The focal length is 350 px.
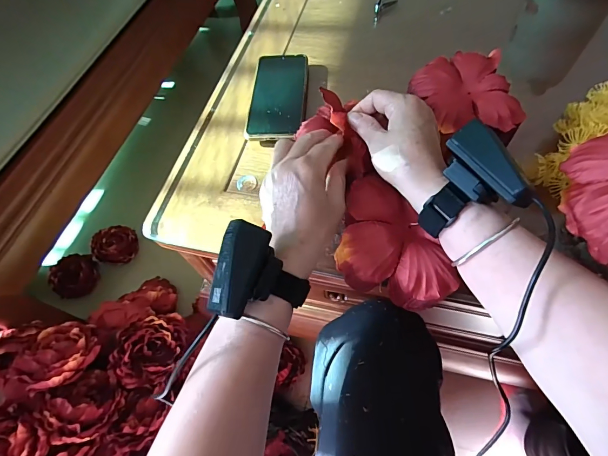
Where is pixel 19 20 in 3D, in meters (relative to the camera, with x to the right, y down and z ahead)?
(-0.628, -0.462, 0.820)

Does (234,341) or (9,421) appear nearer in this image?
(234,341)

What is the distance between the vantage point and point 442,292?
0.980ft

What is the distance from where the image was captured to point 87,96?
2.548 feet

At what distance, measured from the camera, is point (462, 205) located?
257 mm

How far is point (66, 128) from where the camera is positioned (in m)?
0.743

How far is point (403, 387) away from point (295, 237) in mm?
192

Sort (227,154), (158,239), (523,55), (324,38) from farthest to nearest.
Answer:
(523,55), (324,38), (227,154), (158,239)

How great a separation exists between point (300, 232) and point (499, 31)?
0.662 metres

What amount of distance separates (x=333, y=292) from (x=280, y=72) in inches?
12.50

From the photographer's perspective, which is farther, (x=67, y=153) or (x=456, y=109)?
(x=67, y=153)

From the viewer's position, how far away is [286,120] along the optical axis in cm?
46.1

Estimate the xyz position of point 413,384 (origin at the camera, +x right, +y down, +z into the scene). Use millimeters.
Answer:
(113, 161, 356)

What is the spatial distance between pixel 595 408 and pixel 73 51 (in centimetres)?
108.9

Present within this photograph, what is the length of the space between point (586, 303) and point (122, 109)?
0.933 m

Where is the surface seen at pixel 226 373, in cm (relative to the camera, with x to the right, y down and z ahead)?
(-5.6, 10.6, 26.1)

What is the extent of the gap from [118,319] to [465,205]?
0.599m

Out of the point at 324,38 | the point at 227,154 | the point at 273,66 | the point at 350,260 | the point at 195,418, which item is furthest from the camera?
the point at 324,38

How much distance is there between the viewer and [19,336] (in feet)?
2.157

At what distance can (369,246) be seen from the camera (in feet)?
1.023

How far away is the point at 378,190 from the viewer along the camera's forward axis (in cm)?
34.7

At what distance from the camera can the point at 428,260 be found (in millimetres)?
302

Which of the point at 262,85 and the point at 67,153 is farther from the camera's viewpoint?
the point at 67,153
